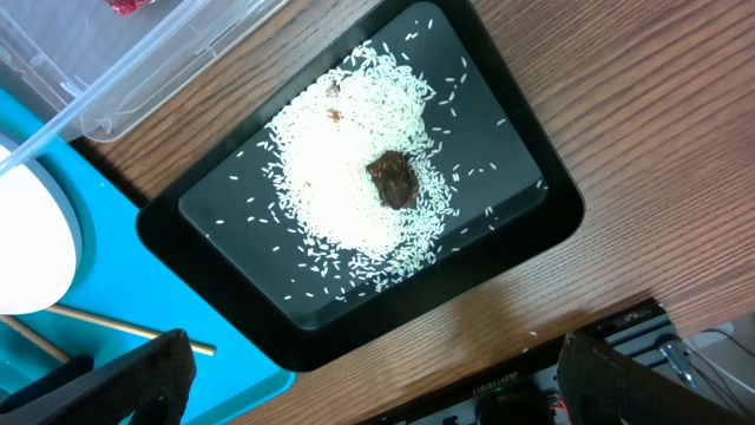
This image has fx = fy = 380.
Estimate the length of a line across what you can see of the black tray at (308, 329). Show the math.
True size ≈ 19.8 cm
Opposite edges: (285, 85), (417, 315)
Size in pixels = √((417 − 285)² + (315 − 85)²) = 265 px
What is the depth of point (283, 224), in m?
0.31
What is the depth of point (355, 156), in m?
0.28
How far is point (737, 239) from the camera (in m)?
0.29
